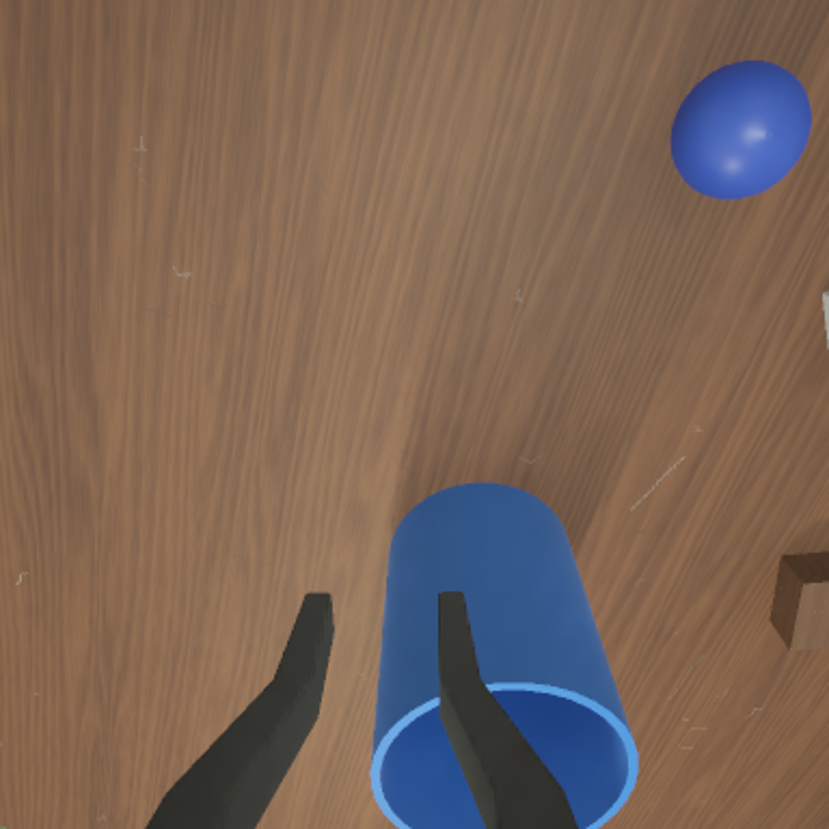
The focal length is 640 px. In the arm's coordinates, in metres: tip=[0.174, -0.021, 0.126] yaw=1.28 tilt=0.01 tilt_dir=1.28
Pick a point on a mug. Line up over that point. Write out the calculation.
Mug: at (514, 650)
Where the gripper would land: (405, 373)
Error right in the picture ~ 0.034 m
Error up in the picture ~ -0.051 m
Picture right, in the arm's axes = (cos(yaw), sin(yaw)) = (cos(1.28), sin(1.28)) = (0.287, 0.958)
Picture up, in the arm's axes = (-sin(yaw), cos(yaw)) = (-0.958, 0.287)
Move = error right * picture right + error up * picture up = 0.034 * (0.287, 0.958) + (-0.051) * (-0.958, 0.287) = (0.059, 0.018) m
Goal = tip + move = (0.174, -0.021) + (0.059, 0.018) = (0.233, -0.003) m
Length of the move = sqrt(0.059**2 + 0.018**2) = 0.062 m
Already lined up (within 0.02 m)? 0.062 >= 0.02, so no
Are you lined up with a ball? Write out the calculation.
Ball: at (741, 130)
Where the gripper would land: (405, 373)
Error right in the picture ~ 0.099 m
Error up in the picture ~ 0.090 m
Picture right, in the arm's axes = (cos(yaw), sin(yaw)) = (cos(1.28), sin(1.28)) = (0.287, 0.958)
Picture up, in the arm's axes = (-sin(yaw), cos(yaw)) = (-0.958, 0.287)
Move = error right * picture right + error up * picture up = 0.099 * (0.287, 0.958) + 0.090 * (-0.958, 0.287) = (-0.058, 0.121) m
Goal = tip + move = (0.174, -0.021) + (-0.058, 0.121) = (0.116, 0.100) m
Length of the move = sqrt((-0.058)**2 + 0.121**2) = 0.134 m
Lined up (within 0.02 m)? 0.134 >= 0.02, so no
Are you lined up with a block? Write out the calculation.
Block: at (812, 601)
Where the gripper would land: (405, 373)
Error right in the picture ~ 0.180 m
Error up in the picture ~ -0.104 m
Picture right, in the arm's axes = (cos(yaw), sin(yaw)) = (cos(1.28), sin(1.28)) = (0.287, 0.958)
Picture up, in the arm's axes = (-sin(yaw), cos(yaw)) = (-0.958, 0.287)
Move = error right * picture right + error up * picture up = 0.180 * (0.287, 0.958) + (-0.104) * (-0.958, 0.287) = (0.151, 0.143) m
Goal = tip + move = (0.174, -0.021) + (0.151, 0.143) = (0.325, 0.122) m
Length of the move = sqrt(0.151**2 + 0.143**2) = 0.208 m
Lined up (within 0.02 m)? 0.208 >= 0.02, so no
